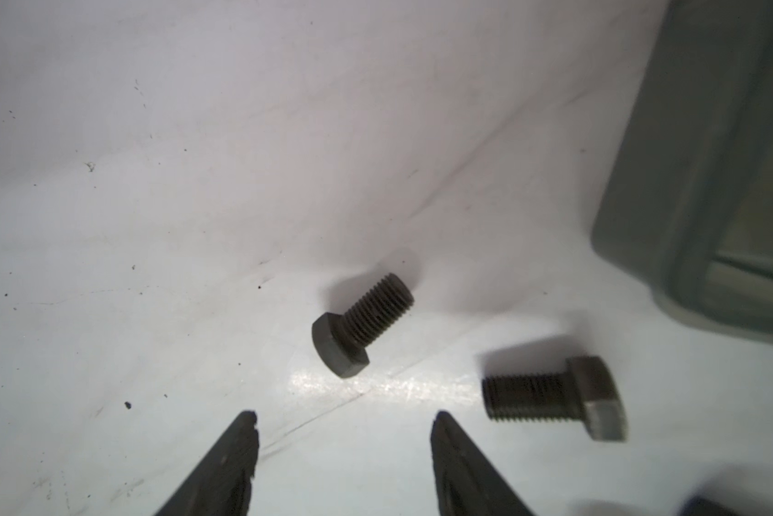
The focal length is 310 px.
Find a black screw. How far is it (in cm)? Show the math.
Position in the image: (345, 333)
Endpoints: (321, 358), (409, 291)
Apparent size = √((409 - 321)² + (358 - 291)²) = 111 px
Actual size ≈ 4.2 cm
Distance from the camera = focal length × actual size / apparent size = 310 × 4.2 / 111 = 11.7 cm
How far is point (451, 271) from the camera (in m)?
0.122
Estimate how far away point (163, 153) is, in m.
0.147
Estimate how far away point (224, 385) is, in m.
0.167
